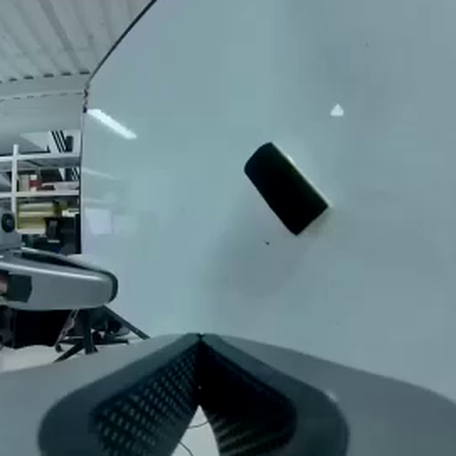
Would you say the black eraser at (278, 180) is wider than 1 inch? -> Yes
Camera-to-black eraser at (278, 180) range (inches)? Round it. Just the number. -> 13
